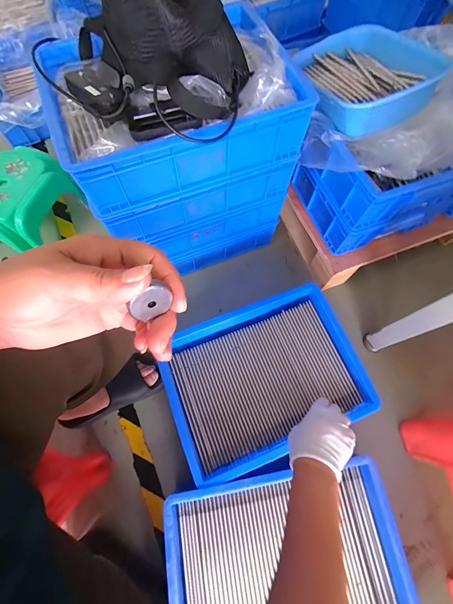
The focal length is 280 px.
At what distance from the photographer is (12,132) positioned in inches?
33.32

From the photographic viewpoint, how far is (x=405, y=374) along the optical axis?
2.548 ft

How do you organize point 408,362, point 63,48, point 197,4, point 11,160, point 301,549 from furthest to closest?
point 408,362 → point 11,160 → point 63,48 → point 197,4 → point 301,549

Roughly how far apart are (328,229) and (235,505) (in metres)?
0.617

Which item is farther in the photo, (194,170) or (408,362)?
(408,362)

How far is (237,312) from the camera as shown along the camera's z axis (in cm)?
62.7

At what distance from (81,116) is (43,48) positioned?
155 millimetres

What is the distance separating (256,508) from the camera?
52.2 centimetres

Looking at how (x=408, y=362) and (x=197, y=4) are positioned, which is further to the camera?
(x=408, y=362)

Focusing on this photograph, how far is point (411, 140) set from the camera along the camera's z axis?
1.598 feet

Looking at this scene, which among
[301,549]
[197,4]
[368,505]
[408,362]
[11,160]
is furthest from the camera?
[408,362]

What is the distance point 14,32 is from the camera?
0.898 meters

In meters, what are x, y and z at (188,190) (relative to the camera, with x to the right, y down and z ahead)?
(-0.069, -0.201, 0.497)

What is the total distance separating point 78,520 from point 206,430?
31.1 centimetres

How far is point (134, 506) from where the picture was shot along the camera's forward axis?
0.585 meters

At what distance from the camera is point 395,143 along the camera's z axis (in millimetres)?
502

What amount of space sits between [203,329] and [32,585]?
0.447 m

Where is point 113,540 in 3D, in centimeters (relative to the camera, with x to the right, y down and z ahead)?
(-22.8, 48.3, 55.7)

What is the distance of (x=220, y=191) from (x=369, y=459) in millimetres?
589

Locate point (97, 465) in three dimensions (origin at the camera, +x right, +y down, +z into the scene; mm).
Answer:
(-272, 346, 582)

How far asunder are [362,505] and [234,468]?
0.259m

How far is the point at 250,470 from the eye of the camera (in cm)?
52.0

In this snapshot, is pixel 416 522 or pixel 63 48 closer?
pixel 63 48
